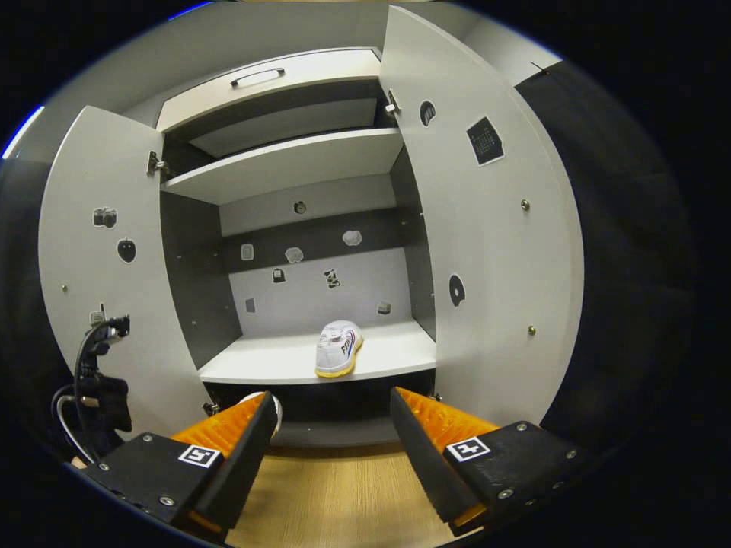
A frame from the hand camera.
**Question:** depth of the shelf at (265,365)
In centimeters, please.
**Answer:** The shelf at (265,365) sits about 42.7 centimeters away.

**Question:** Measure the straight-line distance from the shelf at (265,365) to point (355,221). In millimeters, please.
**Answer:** Straight line: 462 millimeters.

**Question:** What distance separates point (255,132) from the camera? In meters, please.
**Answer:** I'd estimate 0.500 meters.

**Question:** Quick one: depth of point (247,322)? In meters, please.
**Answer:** Around 0.636 meters.

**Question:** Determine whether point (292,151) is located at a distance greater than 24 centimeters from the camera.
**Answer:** yes

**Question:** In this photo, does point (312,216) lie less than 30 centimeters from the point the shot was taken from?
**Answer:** no

